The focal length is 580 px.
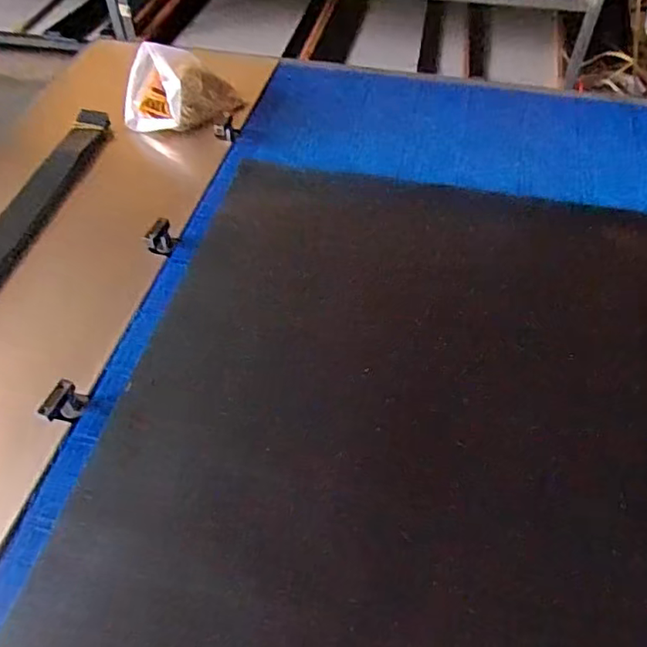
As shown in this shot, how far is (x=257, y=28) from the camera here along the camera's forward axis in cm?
217.6

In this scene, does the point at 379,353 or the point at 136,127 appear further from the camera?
the point at 136,127

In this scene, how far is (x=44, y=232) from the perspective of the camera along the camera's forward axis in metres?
0.908

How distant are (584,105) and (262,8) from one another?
1453 millimetres

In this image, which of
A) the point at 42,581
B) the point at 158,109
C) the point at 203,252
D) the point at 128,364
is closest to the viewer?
the point at 42,581

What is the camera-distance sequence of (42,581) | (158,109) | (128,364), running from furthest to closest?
(158,109)
(128,364)
(42,581)

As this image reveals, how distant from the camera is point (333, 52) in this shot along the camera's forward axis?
225.2cm

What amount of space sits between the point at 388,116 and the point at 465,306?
0.429 m

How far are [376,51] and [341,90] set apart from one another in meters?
1.253

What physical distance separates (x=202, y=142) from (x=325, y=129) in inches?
9.08

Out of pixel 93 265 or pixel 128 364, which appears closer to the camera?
pixel 128 364

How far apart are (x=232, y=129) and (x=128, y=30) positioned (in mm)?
1383

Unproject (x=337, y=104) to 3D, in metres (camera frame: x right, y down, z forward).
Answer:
(0.026, -0.417, 1.113)

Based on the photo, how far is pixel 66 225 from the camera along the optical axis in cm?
93.0

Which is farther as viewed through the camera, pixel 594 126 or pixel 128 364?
pixel 594 126

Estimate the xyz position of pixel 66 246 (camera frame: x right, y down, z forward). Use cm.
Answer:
(-40.1, -12.0, 91.4)

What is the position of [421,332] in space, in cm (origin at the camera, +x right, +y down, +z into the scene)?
(14.9, 1.4, 89.2)

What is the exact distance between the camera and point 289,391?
0.838m

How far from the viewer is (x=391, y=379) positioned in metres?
0.882

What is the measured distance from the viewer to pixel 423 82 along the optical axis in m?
1.130

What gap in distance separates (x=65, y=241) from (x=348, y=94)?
0.588 metres

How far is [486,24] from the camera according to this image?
210.0cm

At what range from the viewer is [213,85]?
105.0cm
